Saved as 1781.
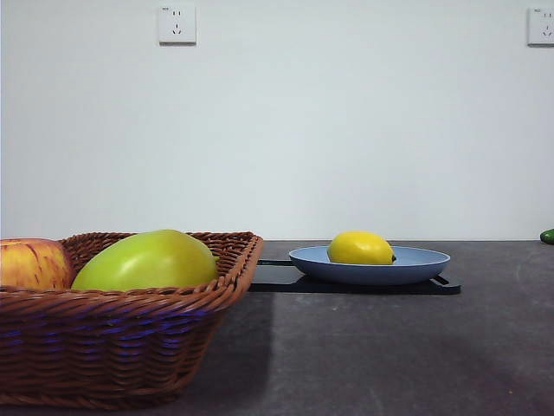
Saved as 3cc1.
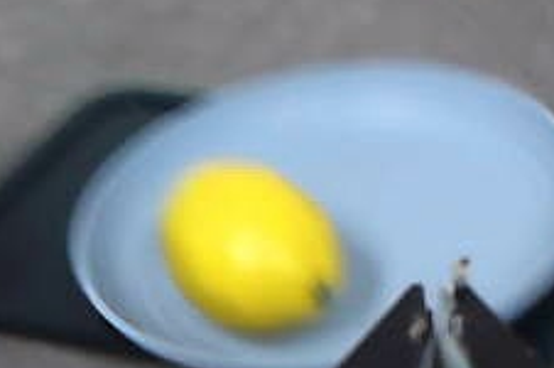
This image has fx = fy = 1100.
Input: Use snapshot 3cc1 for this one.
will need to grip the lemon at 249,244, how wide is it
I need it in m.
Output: 0.070 m
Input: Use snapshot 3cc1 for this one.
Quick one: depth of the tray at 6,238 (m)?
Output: 0.473 m
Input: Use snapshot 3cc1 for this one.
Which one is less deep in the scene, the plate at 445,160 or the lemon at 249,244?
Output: the lemon
